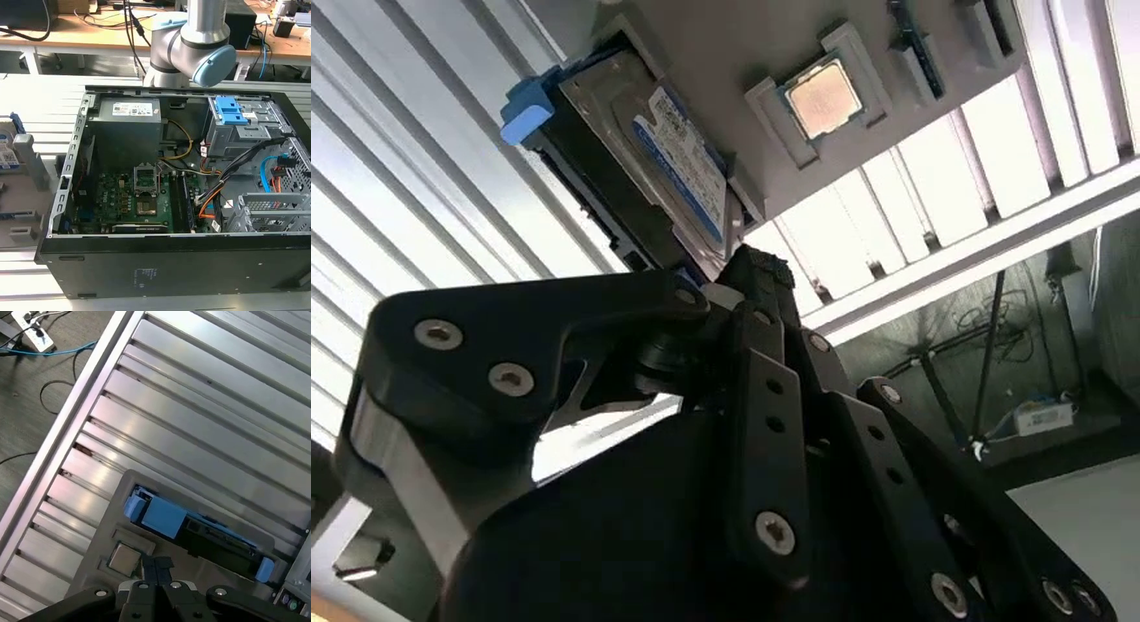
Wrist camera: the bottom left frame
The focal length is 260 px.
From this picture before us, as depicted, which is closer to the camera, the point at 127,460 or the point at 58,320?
the point at 127,460

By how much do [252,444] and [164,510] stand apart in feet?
0.725

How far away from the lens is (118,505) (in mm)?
326

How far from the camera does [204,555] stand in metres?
0.186

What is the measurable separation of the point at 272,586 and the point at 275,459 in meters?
0.169

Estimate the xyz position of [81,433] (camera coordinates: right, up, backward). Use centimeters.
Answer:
(-9.8, 4.3, -33.7)

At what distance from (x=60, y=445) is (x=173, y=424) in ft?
0.507

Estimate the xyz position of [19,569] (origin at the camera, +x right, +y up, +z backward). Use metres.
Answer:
(-0.178, -0.135, -0.322)

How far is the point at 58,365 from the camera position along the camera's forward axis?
1.170 meters

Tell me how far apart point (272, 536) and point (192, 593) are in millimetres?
281

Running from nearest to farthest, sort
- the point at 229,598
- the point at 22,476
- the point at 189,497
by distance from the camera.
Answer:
the point at 229,598 < the point at 189,497 < the point at 22,476

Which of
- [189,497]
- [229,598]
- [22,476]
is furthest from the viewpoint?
[22,476]

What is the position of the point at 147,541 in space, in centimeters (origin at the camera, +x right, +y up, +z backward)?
(-1.0, -9.4, -31.8)

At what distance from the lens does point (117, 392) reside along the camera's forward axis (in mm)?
343

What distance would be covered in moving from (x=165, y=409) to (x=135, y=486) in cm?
11.6

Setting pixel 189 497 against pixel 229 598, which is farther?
pixel 189 497

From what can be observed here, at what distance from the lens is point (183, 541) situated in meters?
0.185

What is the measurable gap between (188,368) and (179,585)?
0.304 m

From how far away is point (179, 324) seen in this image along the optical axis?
355mm

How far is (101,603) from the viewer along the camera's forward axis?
9.9 centimetres

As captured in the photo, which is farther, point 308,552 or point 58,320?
point 58,320

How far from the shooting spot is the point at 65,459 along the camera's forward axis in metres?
0.333

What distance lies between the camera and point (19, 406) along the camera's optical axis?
114.2 centimetres
